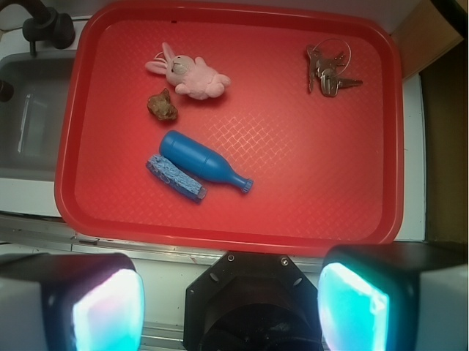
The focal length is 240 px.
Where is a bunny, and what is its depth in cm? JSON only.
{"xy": [189, 74], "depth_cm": 27.1}
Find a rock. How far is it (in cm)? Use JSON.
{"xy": [162, 104], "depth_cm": 27.3}
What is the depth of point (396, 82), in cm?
28.2
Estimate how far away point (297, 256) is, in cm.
27.0
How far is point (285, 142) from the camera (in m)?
0.29
